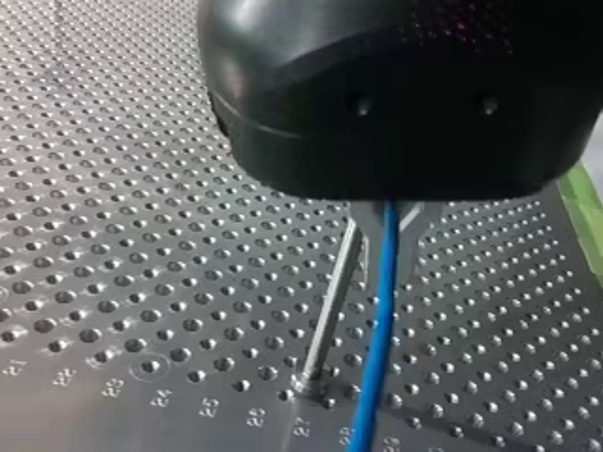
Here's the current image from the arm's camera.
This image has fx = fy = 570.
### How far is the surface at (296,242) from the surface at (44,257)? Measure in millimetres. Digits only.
138

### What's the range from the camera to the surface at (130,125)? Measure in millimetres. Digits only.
435

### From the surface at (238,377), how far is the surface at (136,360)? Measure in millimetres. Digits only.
45

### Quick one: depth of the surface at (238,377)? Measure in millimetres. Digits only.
258

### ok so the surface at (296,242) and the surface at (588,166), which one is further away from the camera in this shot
surface at (588,166)

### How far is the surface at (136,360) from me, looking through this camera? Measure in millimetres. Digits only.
256

